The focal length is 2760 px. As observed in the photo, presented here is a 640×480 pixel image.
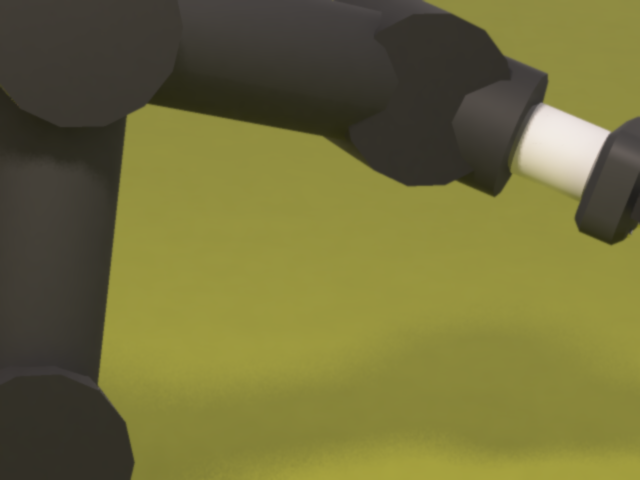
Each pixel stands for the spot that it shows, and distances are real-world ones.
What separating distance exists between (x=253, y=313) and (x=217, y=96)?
0.680 metres

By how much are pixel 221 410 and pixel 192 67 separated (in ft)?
1.584

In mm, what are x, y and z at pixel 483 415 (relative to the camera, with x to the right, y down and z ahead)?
(105, 112, 1770)

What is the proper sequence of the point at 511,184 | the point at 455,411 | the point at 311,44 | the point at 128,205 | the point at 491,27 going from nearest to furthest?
the point at 311,44 < the point at 455,411 < the point at 128,205 < the point at 511,184 < the point at 491,27

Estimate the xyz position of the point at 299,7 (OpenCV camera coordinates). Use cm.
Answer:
(-1.0, -11.5, 137.2)

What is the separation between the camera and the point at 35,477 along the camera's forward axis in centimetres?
128.9

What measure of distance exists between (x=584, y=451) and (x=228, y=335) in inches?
13.37

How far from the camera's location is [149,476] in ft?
5.306

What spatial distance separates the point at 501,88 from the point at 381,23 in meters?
0.071

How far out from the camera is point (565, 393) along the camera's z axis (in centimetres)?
182.9

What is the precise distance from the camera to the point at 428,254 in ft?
7.289

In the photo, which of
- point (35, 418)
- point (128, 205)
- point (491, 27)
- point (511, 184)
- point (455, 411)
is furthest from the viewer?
point (491, 27)

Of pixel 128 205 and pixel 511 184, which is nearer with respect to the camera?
pixel 128 205

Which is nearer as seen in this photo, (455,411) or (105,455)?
(105,455)

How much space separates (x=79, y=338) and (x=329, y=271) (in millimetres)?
857

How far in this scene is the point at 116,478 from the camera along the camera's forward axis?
130.1 cm

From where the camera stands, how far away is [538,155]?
56.41 inches

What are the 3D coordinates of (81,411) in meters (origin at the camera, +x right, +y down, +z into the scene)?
(-0.111, 0.080, 1.289)

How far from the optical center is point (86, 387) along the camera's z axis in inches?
50.66

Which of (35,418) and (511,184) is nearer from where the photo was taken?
(35,418)

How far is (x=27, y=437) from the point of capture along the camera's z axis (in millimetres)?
1284

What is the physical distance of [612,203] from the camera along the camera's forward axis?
1404mm

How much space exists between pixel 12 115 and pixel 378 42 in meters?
0.221
